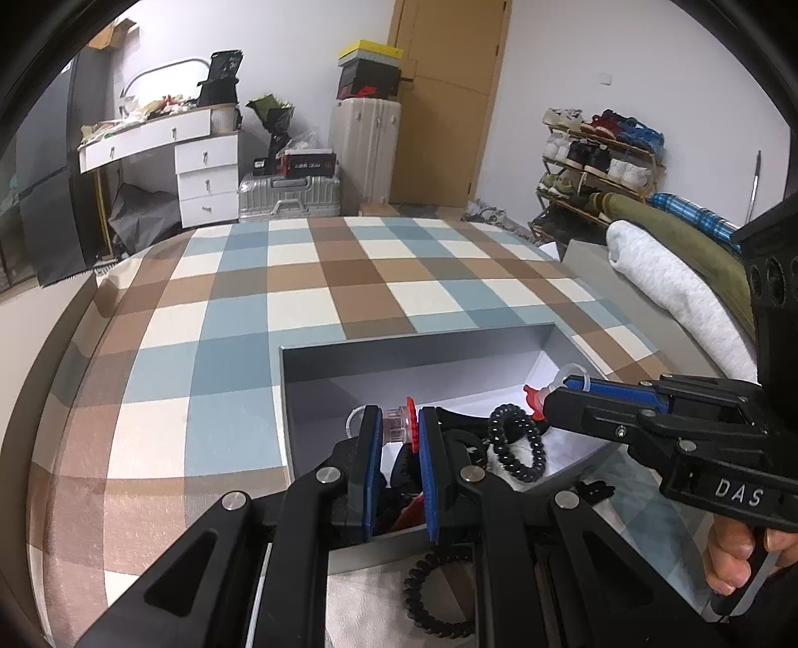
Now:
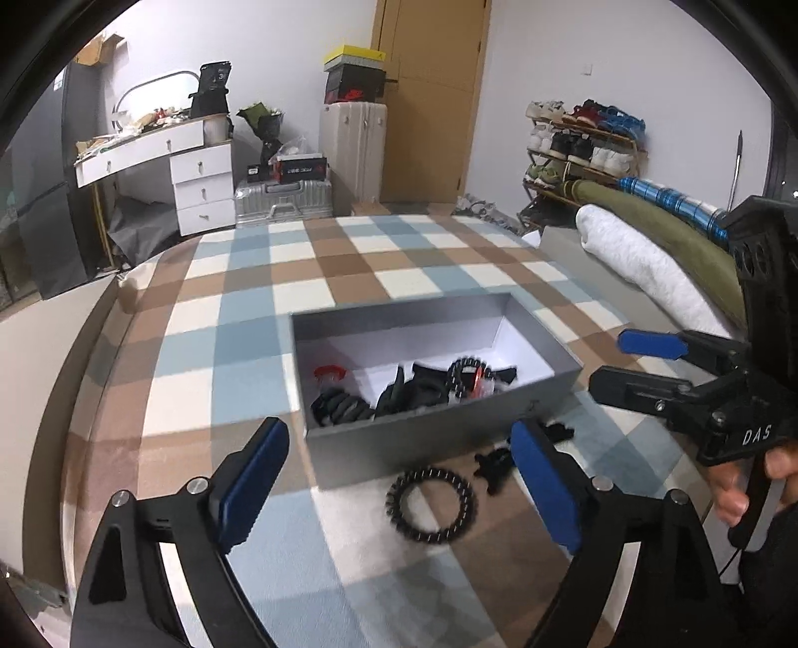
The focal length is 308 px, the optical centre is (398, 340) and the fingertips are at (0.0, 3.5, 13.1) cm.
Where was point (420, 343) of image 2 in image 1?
[445, 380]
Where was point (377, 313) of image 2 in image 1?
[395, 348]
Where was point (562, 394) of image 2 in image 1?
[610, 452]
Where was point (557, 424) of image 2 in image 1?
[599, 481]
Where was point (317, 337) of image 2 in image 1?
[316, 377]
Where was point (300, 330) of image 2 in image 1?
[294, 368]
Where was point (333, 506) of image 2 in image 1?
[339, 592]
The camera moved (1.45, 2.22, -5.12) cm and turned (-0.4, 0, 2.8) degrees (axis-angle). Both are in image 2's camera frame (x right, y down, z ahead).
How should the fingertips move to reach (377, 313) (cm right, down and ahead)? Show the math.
Match in image 1: (395, 348)
Lens distortion: small
Without the rotation = (395, 348) rotated by (0.4, 0, -2.8) degrees = (395, 346)
Shift in y = 346 - 313 = 33 px
Pixels from centre = 346 - 340 = 6 px
Depth = (focal length * move down - pixels from centre * move ahead) / shift = (308 * 2.22 - 6 * (-5.12)) / 33 = (683.76 - (-30.72)) / 33 = 714.48 / 33 = 21.7 cm
Right of the camera = (x - centre x) * depth / focal length = (377 - 398) * 21.7 / 308 = -1.5 cm
Down from the camera = (y - centre y) * depth / focal length = (313 - 340) * 21.7 / 308 = -1.9 cm
From the fingertips = (right, down, depth) - fingertips = (-1.5, -1.9, 21.7) - (0.0, 3.5, 13.1) = (-1.5, -5.4, 8.6) cm
Would the fingertips close on that exact spot? no
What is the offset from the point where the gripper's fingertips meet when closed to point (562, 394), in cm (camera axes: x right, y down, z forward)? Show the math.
Match in image 1: (610, 452)
Lens distortion: too large to triangulate
Estimated depth: about 19.5 cm
Right of the camera: about 11.7 cm
Down from the camera: about 3.8 cm
From the fingertips = (right, down, depth) - fingertips = (11.7, 3.8, 19.5) - (0.0, 3.5, 13.1) = (11.7, 0.3, 6.4) cm
Would the fingertips close on that exact spot? no
